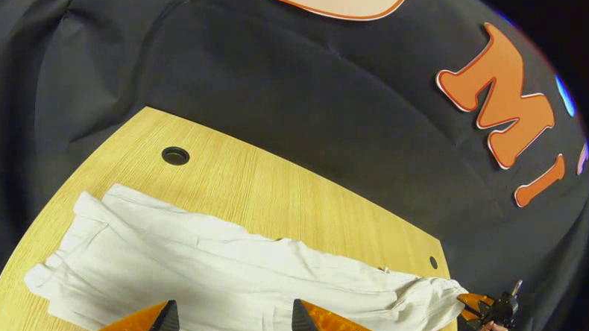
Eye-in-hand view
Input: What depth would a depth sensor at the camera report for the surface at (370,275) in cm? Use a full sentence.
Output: The depth of the surface at (370,275) is 47.7 centimetres.
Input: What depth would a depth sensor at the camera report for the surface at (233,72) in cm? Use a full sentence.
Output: The depth of the surface at (233,72) is 44.7 centimetres.
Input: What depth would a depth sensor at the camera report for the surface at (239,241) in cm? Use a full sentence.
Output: The depth of the surface at (239,241) is 35.8 centimetres.
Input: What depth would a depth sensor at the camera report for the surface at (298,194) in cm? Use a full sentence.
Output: The depth of the surface at (298,194) is 55.4 centimetres.
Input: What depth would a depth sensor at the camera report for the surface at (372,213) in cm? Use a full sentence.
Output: The depth of the surface at (372,213) is 68.1 centimetres.
